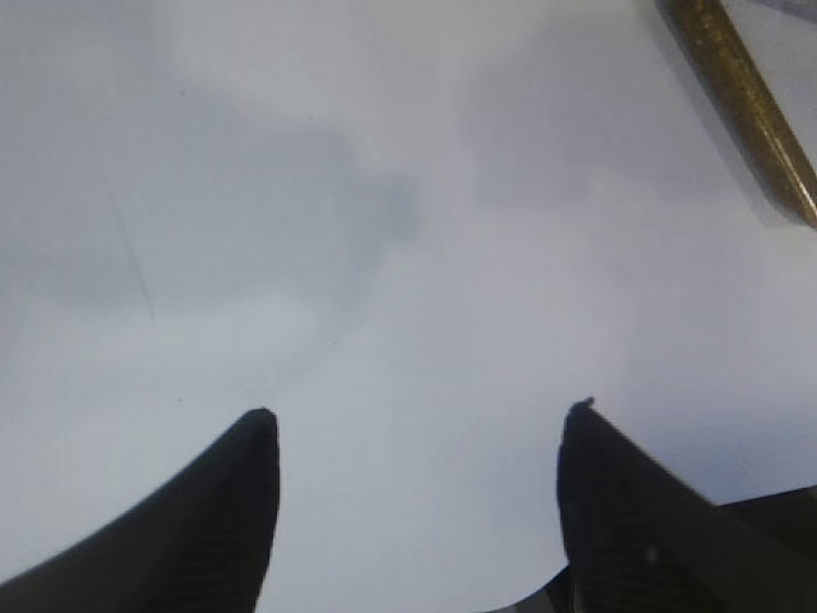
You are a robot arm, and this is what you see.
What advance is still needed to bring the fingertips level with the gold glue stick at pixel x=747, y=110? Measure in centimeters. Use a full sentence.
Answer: Projected onto the approach axis, the distance from the fingertips to the gold glue stick at pixel x=747, y=110 comes to 11.7 centimeters.
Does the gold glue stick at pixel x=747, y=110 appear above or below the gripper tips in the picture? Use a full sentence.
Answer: The gold glue stick at pixel x=747, y=110 appears above the gripper tips in the picture.
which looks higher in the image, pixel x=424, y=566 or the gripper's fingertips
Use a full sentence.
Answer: In the image, the gripper's fingertips appear higher than pixel x=424, y=566.
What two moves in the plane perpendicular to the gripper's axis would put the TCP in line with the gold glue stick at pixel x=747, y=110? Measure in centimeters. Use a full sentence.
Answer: The sideways and vertical offset from the gripper's axis to the gold glue stick at pixel x=747, y=110 is 10.9 centimeters to the right and 5.2 centimeters up.
